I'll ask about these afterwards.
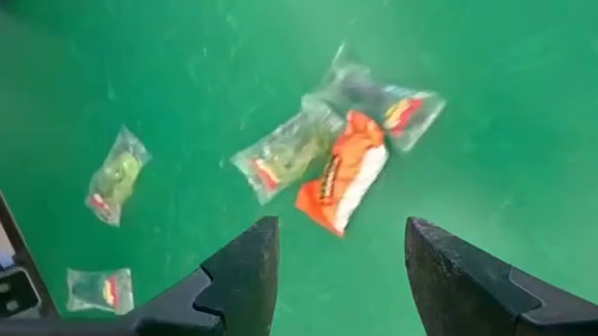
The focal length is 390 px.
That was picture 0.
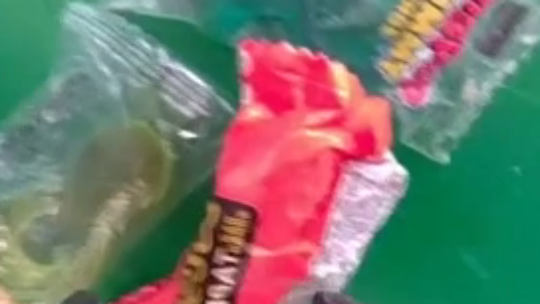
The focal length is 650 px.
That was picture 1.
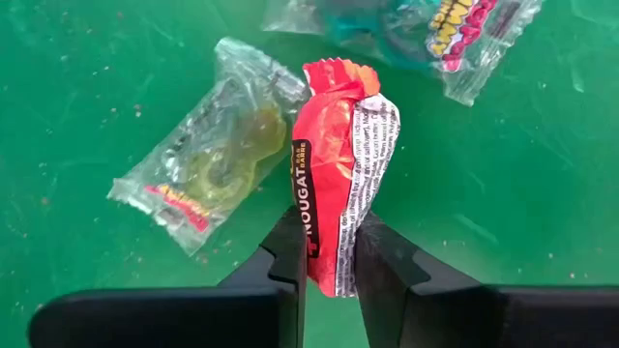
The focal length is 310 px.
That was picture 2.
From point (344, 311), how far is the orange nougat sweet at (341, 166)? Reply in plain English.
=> The distance is about 6.6cm.
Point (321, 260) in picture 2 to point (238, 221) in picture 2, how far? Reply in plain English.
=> Close to 4.2cm.
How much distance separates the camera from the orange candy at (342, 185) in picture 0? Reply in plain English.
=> Estimated at 22.3cm.
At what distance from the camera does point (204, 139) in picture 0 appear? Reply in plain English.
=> Roughly 28.4cm.
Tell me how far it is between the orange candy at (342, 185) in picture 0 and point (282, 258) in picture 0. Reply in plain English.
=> Approximately 7.9cm.
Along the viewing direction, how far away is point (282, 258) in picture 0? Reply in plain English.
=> Estimated at 27.0cm.
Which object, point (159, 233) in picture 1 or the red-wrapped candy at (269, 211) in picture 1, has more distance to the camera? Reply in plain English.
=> Point (159, 233) in picture 1, by depth.
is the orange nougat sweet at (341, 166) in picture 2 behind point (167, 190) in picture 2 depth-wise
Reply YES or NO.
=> NO.
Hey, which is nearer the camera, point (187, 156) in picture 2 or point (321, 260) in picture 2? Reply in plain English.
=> Pretty sure it's point (321, 260) in picture 2.
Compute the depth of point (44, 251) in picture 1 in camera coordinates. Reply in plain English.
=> I'd estimate 12.2cm.
